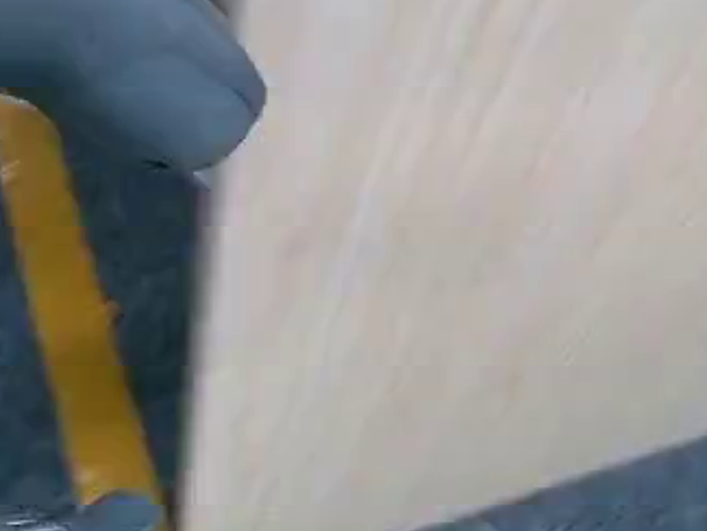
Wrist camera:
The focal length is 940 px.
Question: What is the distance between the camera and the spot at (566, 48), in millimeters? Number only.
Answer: 289

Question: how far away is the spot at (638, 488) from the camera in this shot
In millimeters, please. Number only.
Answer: 909

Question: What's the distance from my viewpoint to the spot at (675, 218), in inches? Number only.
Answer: 17.4

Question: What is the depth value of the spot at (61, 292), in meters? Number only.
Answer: 0.818

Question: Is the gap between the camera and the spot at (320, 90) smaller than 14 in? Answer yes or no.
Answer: yes

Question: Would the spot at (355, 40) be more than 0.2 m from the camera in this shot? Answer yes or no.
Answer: yes

